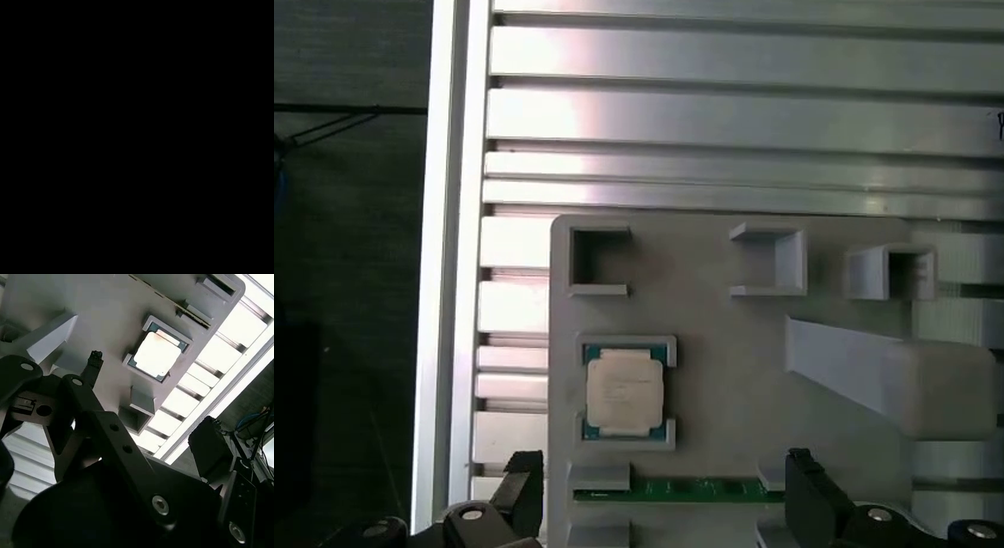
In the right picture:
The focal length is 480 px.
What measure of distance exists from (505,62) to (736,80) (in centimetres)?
14.4

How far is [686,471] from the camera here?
281mm

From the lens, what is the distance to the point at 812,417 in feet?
0.927

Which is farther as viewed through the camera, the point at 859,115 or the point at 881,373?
the point at 859,115

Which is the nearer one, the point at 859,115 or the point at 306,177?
the point at 859,115

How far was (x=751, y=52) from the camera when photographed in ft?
0.969

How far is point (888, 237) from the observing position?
0.287 metres

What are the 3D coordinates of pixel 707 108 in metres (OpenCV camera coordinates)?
(0.042, -0.103, 0.295)

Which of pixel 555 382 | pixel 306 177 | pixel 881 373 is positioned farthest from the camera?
pixel 306 177

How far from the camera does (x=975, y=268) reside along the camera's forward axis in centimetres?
29.2

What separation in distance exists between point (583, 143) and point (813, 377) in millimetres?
190

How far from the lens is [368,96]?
117.1 cm

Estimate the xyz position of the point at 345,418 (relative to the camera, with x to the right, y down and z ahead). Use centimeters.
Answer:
(-70.9, 34.7, 112.5)

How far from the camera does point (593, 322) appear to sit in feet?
0.929

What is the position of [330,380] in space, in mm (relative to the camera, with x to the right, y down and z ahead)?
(-745, 259, 1128)

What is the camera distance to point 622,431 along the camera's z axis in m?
0.270

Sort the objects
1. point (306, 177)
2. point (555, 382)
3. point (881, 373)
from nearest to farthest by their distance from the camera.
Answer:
point (881, 373)
point (555, 382)
point (306, 177)

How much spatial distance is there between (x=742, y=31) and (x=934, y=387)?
0.246 meters

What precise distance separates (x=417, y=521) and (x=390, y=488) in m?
1.026

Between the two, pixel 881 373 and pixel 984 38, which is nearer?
pixel 881 373

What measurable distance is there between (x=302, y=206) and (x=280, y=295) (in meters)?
0.223

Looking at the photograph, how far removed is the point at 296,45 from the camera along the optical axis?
1180 millimetres

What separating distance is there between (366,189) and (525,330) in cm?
107.7
